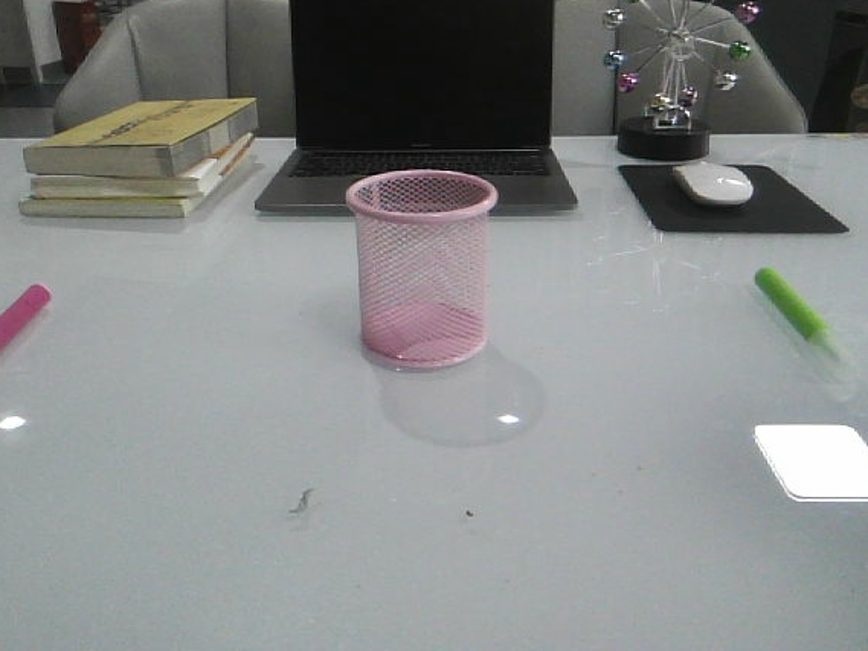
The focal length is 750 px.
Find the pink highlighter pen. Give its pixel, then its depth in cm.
(35, 298), 51.3 cm
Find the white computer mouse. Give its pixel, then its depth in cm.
(704, 182), 70.6 cm
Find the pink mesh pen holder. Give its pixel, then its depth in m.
(423, 230), 0.413 m
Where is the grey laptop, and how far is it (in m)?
(430, 64), 0.864 m
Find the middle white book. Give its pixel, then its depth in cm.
(189, 183), 69.7 cm
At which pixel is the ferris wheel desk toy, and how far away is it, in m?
(662, 128), 0.877 m
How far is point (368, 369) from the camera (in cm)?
45.8
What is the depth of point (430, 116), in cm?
87.7
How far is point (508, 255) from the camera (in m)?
0.62
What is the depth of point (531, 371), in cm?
45.3
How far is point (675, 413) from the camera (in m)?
0.41
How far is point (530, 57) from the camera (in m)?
0.86
